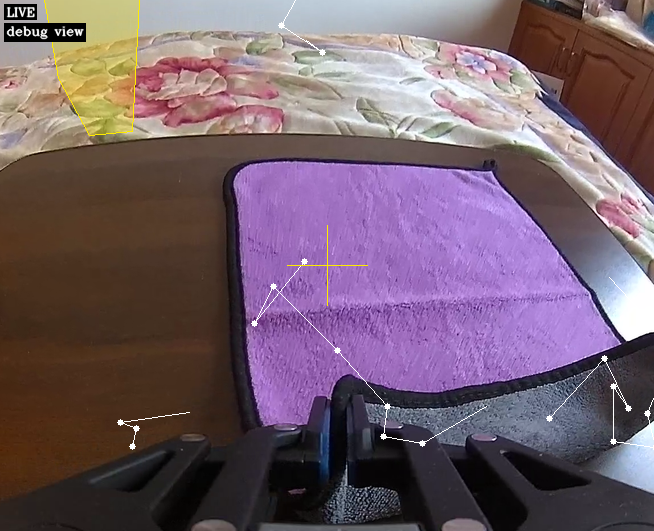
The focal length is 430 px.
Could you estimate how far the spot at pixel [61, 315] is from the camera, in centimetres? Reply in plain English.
The depth of the spot at pixel [61, 315] is 22.4 cm.
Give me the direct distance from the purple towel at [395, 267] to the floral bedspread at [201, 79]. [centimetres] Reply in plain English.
Going straight from the purple towel at [395, 267] to the floral bedspread at [201, 79] covers 47.3 cm.
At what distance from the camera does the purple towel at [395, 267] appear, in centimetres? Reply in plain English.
Looking through the camera, the purple towel at [395, 267] is about 28.7 cm away.
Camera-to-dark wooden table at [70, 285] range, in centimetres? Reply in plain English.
The camera is separated from the dark wooden table at [70, 285] by 24.3 cm.
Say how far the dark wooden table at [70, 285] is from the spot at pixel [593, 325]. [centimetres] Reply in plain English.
The real-world distance between the dark wooden table at [70, 285] and the spot at pixel [593, 325] is approximately 37.7 cm.
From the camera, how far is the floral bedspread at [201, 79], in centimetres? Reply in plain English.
The distance from the camera to the floral bedspread at [201, 79] is 58.2 cm.
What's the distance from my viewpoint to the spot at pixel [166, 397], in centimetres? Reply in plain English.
From the lens, the spot at pixel [166, 397] is about 19.7 cm away.
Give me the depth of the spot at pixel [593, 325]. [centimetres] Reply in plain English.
From the viewpoint of this photo, the spot at pixel [593, 325] is 27.9 cm away.
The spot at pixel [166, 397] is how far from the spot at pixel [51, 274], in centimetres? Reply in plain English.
The straight-line distance between the spot at pixel [51, 274] and the spot at pixel [166, 397] is 13.4 cm.
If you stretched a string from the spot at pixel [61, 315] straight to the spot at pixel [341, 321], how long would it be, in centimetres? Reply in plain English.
In the real scene, the spot at pixel [61, 315] and the spot at pixel [341, 321] are separated by 17.4 cm, point to point.
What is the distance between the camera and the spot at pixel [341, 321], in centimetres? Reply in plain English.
From the lens, the spot at pixel [341, 321] is about 24.5 cm away.
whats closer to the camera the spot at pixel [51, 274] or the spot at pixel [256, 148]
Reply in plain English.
Checking the spot at pixel [51, 274] against the spot at pixel [256, 148], the one with less depth is the spot at pixel [51, 274].
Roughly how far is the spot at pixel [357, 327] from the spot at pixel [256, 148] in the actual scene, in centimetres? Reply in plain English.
A straight line from the spot at pixel [357, 327] to the spot at pixel [256, 148] would be 23.2 cm long.
